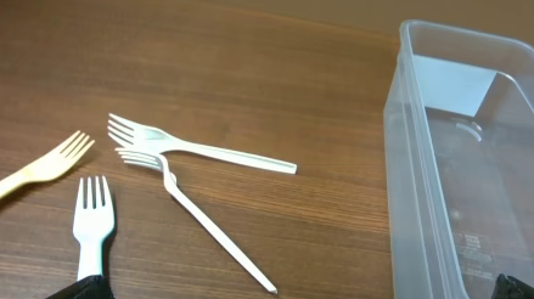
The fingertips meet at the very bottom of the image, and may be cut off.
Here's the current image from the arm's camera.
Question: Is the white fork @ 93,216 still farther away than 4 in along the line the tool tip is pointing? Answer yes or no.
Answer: Yes.

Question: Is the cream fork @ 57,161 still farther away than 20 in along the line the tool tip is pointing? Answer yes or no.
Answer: No.

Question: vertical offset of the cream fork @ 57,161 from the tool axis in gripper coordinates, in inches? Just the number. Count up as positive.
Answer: -2.7

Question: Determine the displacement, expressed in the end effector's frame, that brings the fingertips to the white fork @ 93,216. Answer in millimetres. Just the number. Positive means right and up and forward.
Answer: [-146, -86, 155]

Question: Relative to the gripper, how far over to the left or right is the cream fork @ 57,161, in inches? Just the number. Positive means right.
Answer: -7.6

